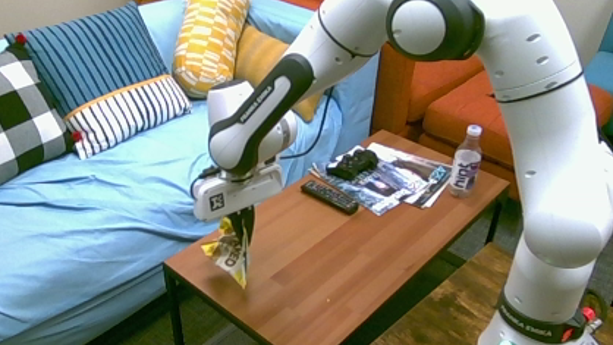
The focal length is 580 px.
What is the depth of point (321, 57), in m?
0.872
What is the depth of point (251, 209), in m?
1.204
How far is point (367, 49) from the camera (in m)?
0.867
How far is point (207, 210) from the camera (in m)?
1.132
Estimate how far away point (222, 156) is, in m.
0.985
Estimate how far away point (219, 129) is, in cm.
98.0
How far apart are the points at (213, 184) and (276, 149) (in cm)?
16.3
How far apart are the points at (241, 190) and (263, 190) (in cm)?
5.4
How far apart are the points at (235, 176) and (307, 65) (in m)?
0.323
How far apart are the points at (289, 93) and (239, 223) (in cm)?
38.6
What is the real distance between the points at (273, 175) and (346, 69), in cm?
36.5
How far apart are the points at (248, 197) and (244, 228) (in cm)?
7.0
